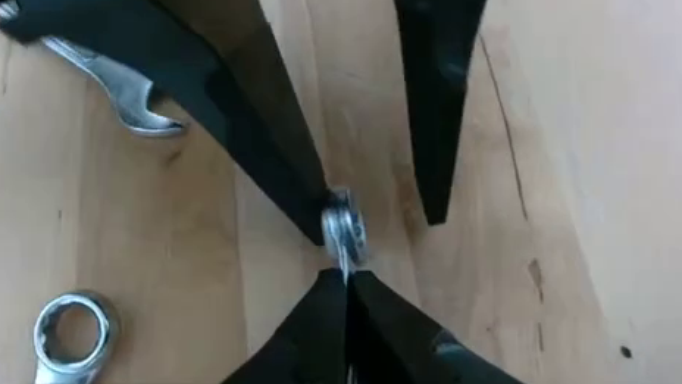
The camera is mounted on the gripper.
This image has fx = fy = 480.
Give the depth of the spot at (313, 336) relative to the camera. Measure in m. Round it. 0.07 meters.
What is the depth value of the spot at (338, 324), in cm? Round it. 8 centimeters.
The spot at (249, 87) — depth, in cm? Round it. 8 centimeters.
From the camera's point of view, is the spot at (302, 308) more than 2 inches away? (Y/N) Y.
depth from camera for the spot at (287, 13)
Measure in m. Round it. 0.14 meters.
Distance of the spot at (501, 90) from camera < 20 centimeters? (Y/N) Y.
